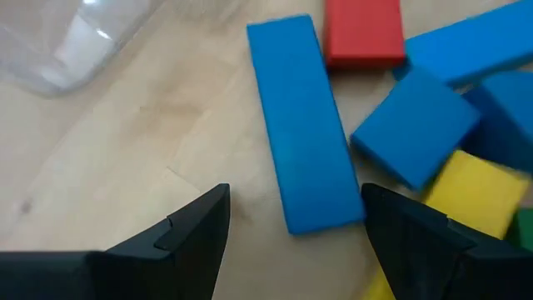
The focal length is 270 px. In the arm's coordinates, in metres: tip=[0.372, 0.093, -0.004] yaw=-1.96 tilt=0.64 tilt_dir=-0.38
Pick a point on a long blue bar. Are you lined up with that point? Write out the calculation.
Long blue bar: pixel (304, 167)
Where the gripper would land if lowered vertically: (293, 199)
Offset right in the image ≈ 0.003 m
Offset up in the image ≈ 0.010 m
Image right, in the arm's axes = (cos(yaw), sin(yaw)) = (cos(-1.96), sin(-1.96)) = (-0.379, -0.925)
Image up, in the arm's axes = (-sin(yaw), cos(yaw)) = (0.925, -0.379)
Move = offset right × image right + offset up × image up = 0.003 × (-0.379, -0.925) + 0.010 × (0.925, -0.379) = (0.008, -0.007) m
Goal = tip + move = (0.372, 0.093) + (0.008, -0.007) = (0.380, 0.086) m
Distance to move = √(0.008² + (-0.007)²) = 0.011 m
Lined up (within 0.02 m)? 0.011 < 0.02, so yes
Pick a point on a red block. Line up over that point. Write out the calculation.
Red block: pixel (362, 32)
Where the gripper would land if lowered vertically: (293, 199)
Offset right in the image ≈ 0.029 m
Offset up in the image ≈ 0.065 m
Image right, in the arm's axes = (cos(yaw), sin(yaw)) = (cos(-1.96), sin(-1.96)) = (-0.379, -0.925)
Image up, in the arm's axes = (-sin(yaw), cos(yaw)) = (0.925, -0.379)
Move = offset right × image right + offset up × image up = 0.029 × (-0.379, -0.925) + 0.065 × (0.925, -0.379) = (0.049, -0.051) m
Goal = tip + move = (0.372, 0.093) + (0.049, -0.051) = (0.421, 0.042) m
Distance to move = √(0.049² + (-0.051)²) = 0.071 m
Lined up to begin with (within 0.02 m)? 0.071 ≥ 0.02, so no
